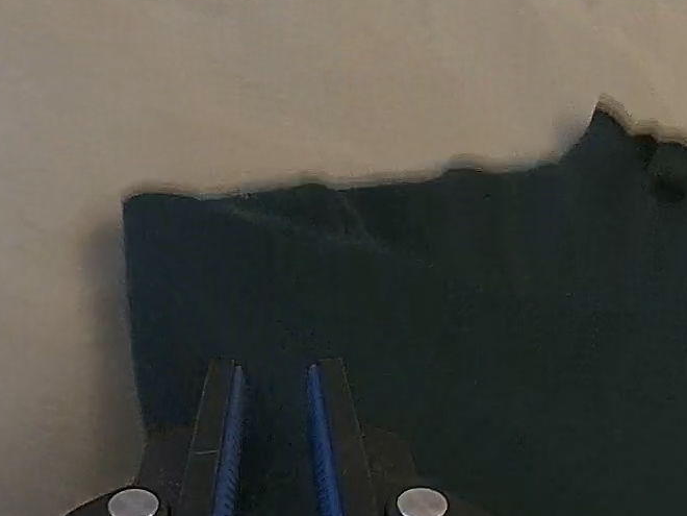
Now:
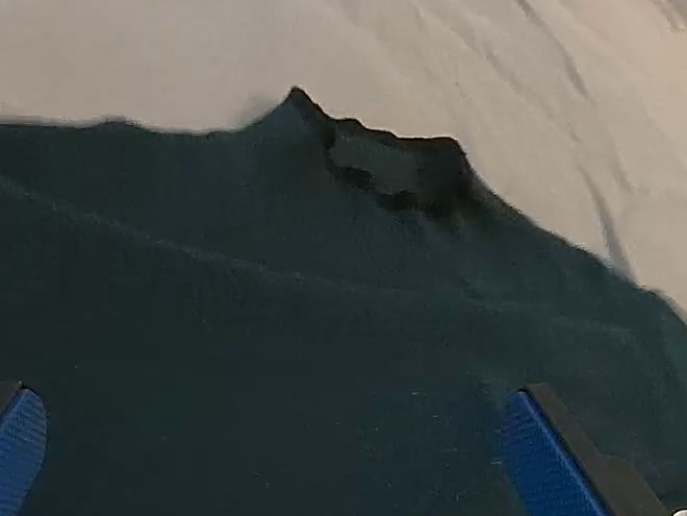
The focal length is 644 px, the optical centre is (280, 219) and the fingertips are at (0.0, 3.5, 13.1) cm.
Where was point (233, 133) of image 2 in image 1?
[561, 162]
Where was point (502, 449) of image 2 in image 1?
out of view
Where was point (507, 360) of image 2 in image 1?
out of view
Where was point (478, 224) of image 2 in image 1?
out of view
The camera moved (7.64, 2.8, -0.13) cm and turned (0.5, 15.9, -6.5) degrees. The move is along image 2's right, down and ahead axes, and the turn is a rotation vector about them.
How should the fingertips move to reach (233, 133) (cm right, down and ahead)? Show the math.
Match in image 1: (561, 162)
Lens distortion: too large to triangulate
Depth: about 32.8 cm
Right of the camera = (x - centre x) * depth / focal length = (233 - 280) * 32.8 / 644 = -2.4 cm
Down from the camera = (y - centre y) * depth / focal length = (133 - 219) * 32.8 / 644 = -4.4 cm
Offset = (right, down, depth) - fingertips = (-2.4, -4.4, 32.8) - (0.0, 3.5, 13.1) = (-2.4, -7.9, 19.7) cm
Would the fingertips close on that exact spot? no
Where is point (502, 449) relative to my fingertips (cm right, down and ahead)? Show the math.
Match in image 1: out of view, so can't triangulate
Depth: about 26.6 cm
Right of the camera: about 10.0 cm
Down from the camera: about 10.4 cm
Offset = (right, down, depth) - fingertips = (10.0, 10.4, 26.6) - (0.0, 3.5, 13.1) = (10.0, 6.9, 13.5) cm
Would the fingertips close on that exact spot? no
